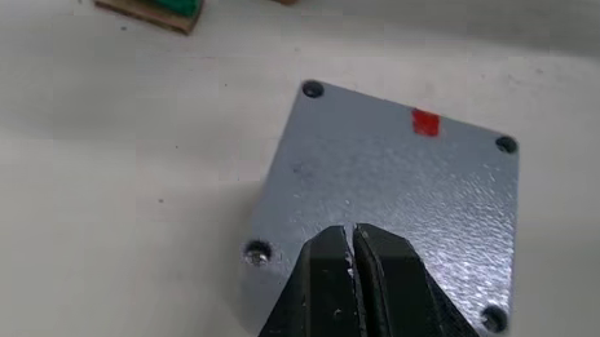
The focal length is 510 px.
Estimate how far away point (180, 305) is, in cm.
18.1
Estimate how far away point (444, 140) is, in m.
0.16
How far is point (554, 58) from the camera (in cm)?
28.0
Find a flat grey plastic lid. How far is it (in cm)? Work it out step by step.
Position in the image: (405, 182)
Endpoints: (262, 193), (514, 225)
Apparent size = √((514 - 262)² + (225 - 193)²) = 254 px
True size ≈ 7.6 cm
Depth = focal length × true size / apparent size = 510 × 7.6 / 254 = 15.3 cm
